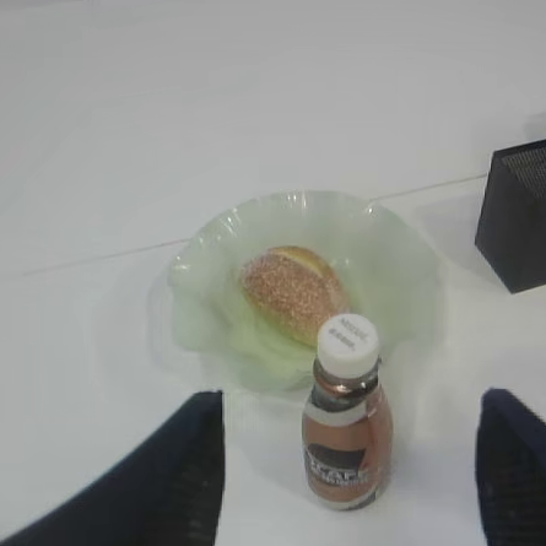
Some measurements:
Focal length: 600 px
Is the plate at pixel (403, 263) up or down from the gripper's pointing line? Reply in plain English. In the gripper frame, the vertical direction toward the plate at pixel (403, 263) is down.
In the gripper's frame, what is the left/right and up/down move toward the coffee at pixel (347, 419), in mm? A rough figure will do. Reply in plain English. Go 1 mm to the right and 120 mm down.
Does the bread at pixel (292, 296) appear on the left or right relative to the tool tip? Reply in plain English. I'd say left.
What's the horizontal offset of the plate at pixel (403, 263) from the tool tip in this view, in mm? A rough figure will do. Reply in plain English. It comes to 50 mm to the right.
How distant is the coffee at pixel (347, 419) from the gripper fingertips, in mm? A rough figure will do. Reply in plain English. The gap is 216 mm.
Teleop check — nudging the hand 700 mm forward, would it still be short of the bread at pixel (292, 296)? No.
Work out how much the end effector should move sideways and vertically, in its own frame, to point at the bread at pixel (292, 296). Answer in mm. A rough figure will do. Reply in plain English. To center the bread at pixel (292, 296) on the tool axis, the gripper moves 41 mm to the left and 109 mm down.
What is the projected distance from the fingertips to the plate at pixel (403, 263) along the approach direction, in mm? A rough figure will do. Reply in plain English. Still 384 mm.
